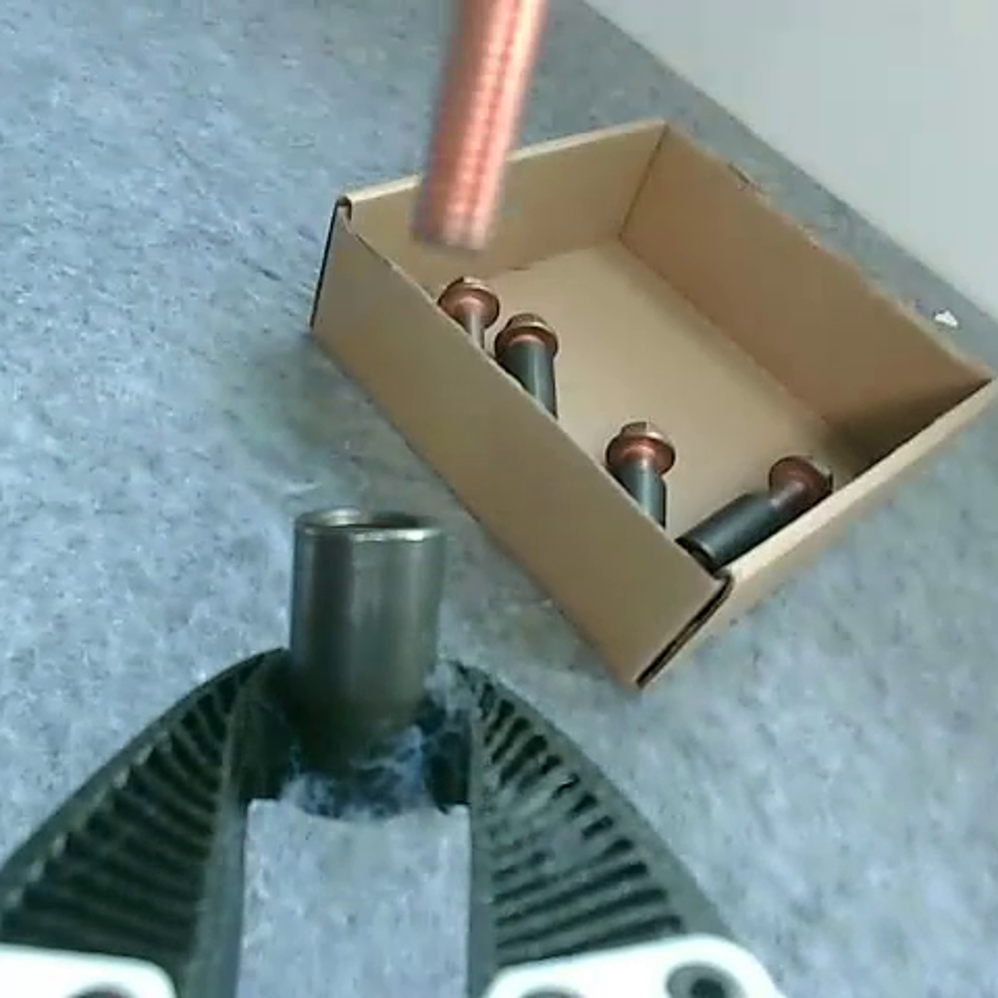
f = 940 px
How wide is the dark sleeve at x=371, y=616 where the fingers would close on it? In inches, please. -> approx. 0.7 inches
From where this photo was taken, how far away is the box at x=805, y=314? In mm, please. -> approx. 325 millimeters
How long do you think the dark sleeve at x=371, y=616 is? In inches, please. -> approx. 1.1 inches
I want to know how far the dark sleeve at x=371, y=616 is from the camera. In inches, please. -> approx. 4.0 inches
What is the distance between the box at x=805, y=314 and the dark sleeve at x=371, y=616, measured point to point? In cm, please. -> approx. 27.3 centimeters
